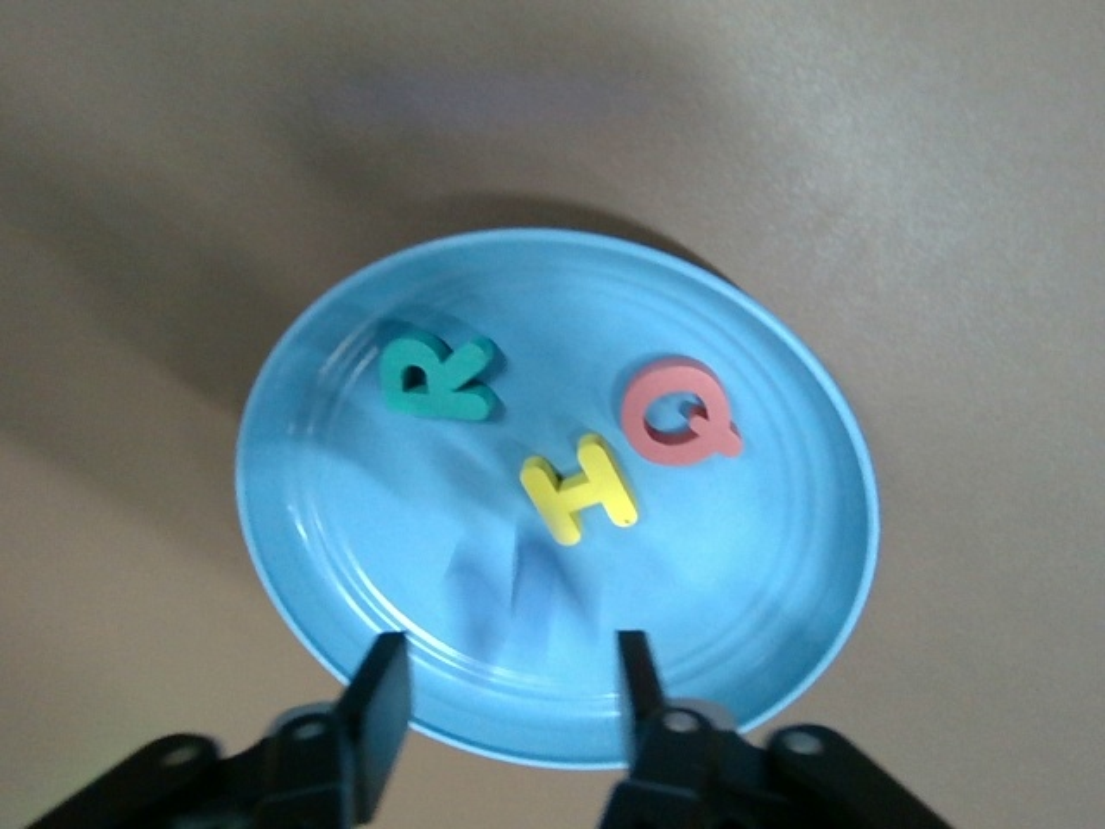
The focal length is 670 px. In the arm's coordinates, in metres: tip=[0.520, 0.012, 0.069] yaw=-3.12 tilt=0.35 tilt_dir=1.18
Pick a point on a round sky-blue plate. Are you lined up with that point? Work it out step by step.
Round sky-blue plate: at (311, 570)
Going straight down, the gripper lands at: (546, 527)
Gap right in the image ~ -0.085 m
Gap up in the image ~ -0.025 m
Image right, in the arm's axes = (cos(yaw), sin(yaw)) = (cos(-3.12), sin(-3.12)) = (-1.000, -0.022)
Image up, in the arm's axes = (-sin(yaw), cos(yaw)) = (0.022, -1.000)
Move = gap right * image right + gap up * image up = -0.085 * (-1.000, -0.022) + (-0.025) * (0.022, -1.000) = (0.084, 0.027) m
Goal = tip + move = (0.520, 0.012) + (0.084, 0.027) = (0.604, 0.039) m
Length of the move = sqrt(0.084**2 + 0.027**2) = 0.088 m
Lined up (within 0.02 m)? 0.088 >= 0.02, so no
